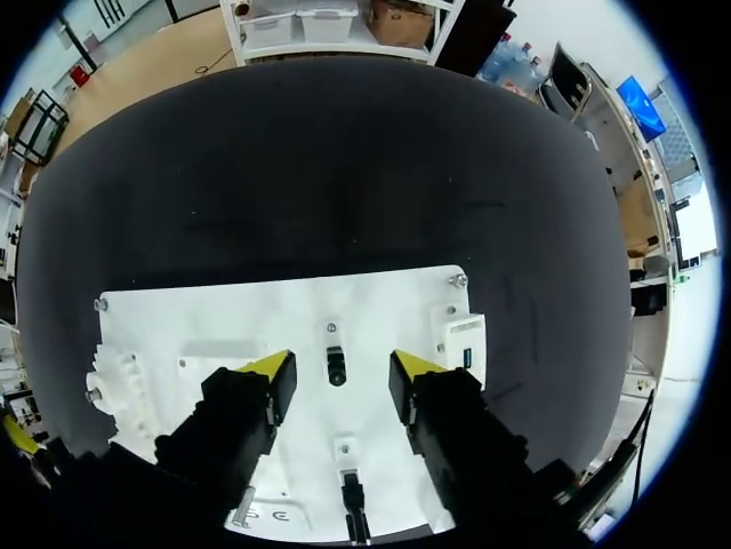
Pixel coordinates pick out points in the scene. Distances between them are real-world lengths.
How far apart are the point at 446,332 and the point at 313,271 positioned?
8.6 cm

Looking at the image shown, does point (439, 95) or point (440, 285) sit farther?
point (439, 95)

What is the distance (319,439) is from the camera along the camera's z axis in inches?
4.93

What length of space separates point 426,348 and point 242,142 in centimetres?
19.4

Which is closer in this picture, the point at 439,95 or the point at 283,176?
the point at 283,176

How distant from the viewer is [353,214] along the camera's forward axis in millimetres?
153

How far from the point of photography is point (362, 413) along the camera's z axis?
0.429 feet

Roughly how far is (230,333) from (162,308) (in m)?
0.06

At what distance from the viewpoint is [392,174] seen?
0.526 feet

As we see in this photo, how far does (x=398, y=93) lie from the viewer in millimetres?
174

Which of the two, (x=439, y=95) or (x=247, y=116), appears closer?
(x=247, y=116)

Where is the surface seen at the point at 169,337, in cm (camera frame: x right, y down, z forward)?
(-12.2, 4.7, 12.3)

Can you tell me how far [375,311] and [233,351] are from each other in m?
0.09

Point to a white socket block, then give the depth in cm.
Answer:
(465, 339), 12.4 cm

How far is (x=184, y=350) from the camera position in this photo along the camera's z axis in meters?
0.12

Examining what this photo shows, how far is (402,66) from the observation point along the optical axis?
0.18 metres

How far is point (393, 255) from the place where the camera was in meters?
0.15

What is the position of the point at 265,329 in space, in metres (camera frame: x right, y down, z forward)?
(-0.051, 0.036, 0.132)

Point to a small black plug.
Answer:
(337,366)
